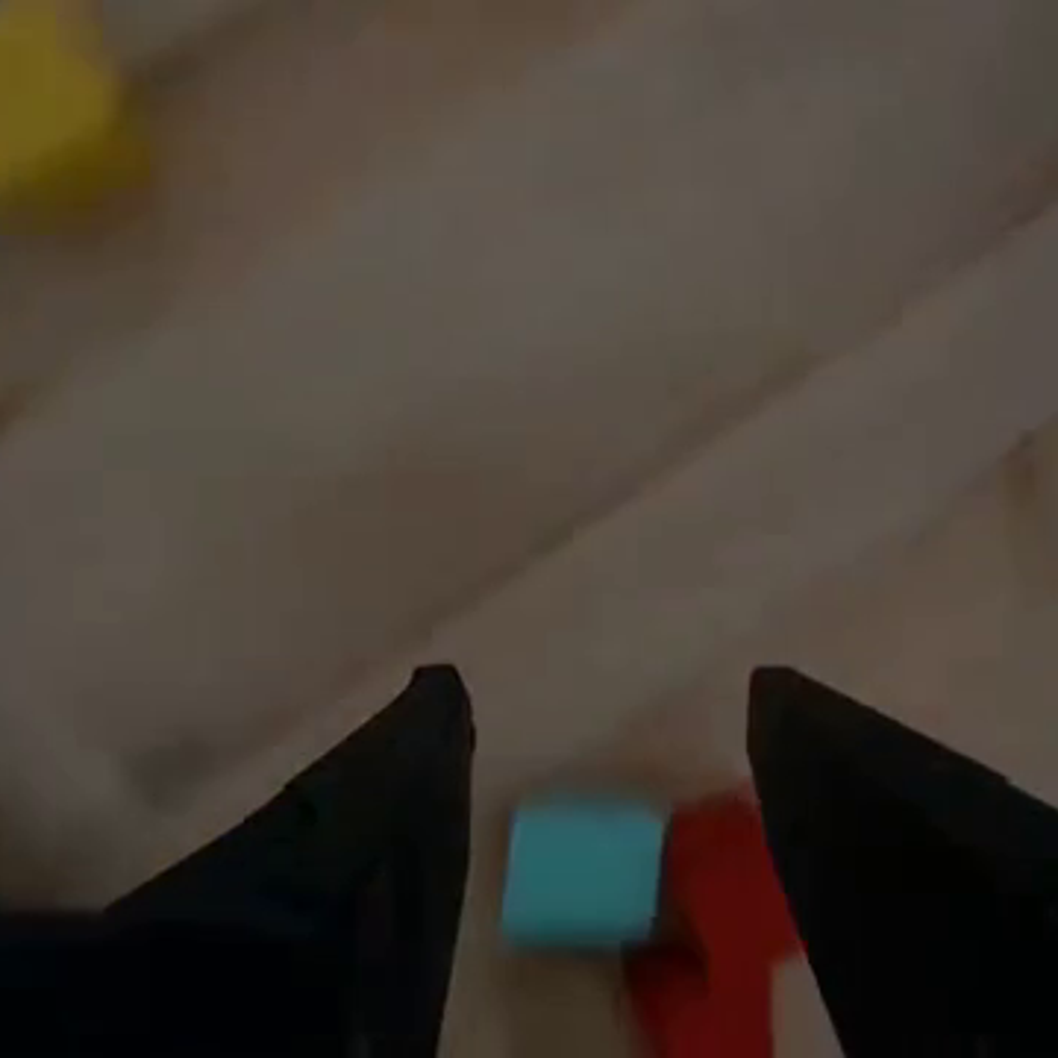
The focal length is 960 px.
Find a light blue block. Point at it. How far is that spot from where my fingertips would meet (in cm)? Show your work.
Where the fingertips would meet: pixel (621, 706), depth ≈ 11.0 cm
Light blue block: pixel (589, 841), depth ≈ 22.0 cm
Ahead = object depth − fingertip depth = 22.0 − 11.0 = 11.0 cm
Right of the fingertips ≈ 0.3 cm
Down from the fingertips ≈ 5.1 cm
Straight-line distance = √(ahead² + right² + down²) = √(11.0² + 0.3² + 5.1²) = 12.1 cm
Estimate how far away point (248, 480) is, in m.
0.214
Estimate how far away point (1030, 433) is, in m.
0.238
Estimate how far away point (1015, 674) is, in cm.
24.9
